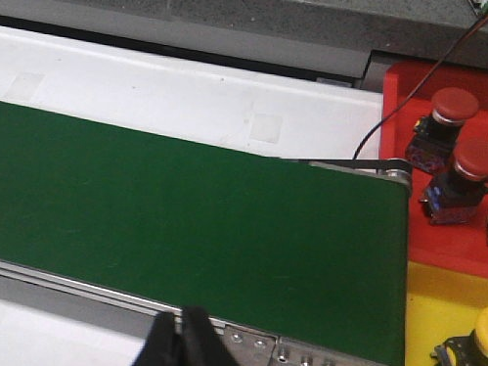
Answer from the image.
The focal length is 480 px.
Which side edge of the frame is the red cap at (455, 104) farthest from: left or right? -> left
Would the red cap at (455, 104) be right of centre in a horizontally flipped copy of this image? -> no
